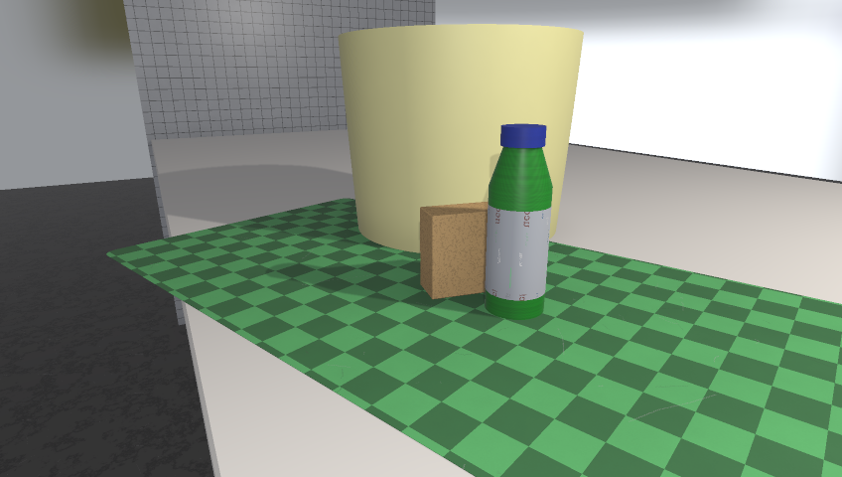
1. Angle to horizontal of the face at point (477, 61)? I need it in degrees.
87
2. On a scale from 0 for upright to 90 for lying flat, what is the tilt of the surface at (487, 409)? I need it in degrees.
90
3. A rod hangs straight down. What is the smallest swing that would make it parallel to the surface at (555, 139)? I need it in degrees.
3
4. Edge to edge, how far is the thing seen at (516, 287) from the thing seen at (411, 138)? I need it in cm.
9
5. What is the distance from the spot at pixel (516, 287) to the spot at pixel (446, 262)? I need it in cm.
6
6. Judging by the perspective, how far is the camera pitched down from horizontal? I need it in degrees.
18
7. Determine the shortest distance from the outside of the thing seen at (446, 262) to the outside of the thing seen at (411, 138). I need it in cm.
5
